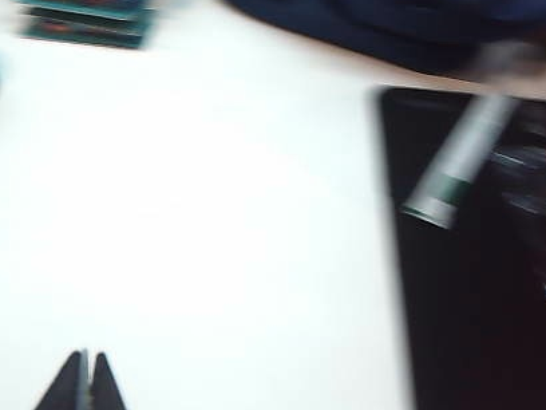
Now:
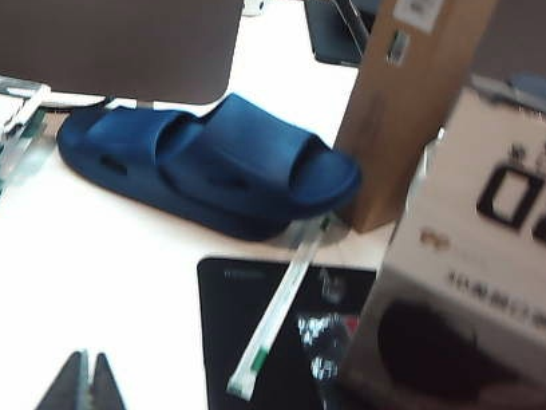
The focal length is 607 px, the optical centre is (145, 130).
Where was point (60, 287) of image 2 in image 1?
[218, 110]
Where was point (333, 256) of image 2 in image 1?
[531, 89]
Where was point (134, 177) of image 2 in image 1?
[295, 5]
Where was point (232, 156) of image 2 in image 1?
out of view
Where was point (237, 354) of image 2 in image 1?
[415, 178]
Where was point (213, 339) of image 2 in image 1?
[386, 163]
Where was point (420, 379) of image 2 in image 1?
out of view
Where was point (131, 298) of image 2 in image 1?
[293, 122]
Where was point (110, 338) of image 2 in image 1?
[272, 158]
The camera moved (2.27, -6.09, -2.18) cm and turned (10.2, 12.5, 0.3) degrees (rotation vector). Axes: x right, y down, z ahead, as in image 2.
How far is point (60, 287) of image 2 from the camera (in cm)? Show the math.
Match in image 1: (218, 110)
Lens distortion: small
Corrected for the turn = (218, 110) rotated by (-10.2, -12.5, -0.3) degrees = (85, 219)
Parallax in y = 219 - 287 = -68 px
Pixels from centre = 219 - 130 = 89 px
Depth = (focal length * move down - pixels from centre * move ahead) / parallax = (607 * (-6.09) - 89 * (-2.18)) / (-68) = (-3696.63 - (-194.02)) / (-68) = -3502.61 / (-68) = 51.5 cm
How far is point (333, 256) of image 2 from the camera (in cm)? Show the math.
Match in image 1: (531, 89)
Lens distortion: small
Corrected for the turn = (531, 89) rotated by (-10.2, -12.5, -0.3) degrees = (366, 195)
Parallax in y = 195 - 256 = -61 px
Pixels from centre = 195 - 130 = 65 px
Depth = (focal length * move down - pixels from centre * move ahead) / parallax = (607 * (-6.09) - 65 * (-2.18)) / (-61) = (-3696.63 - (-141.7)) / (-61) = -3554.93 / (-61) = 58.3 cm
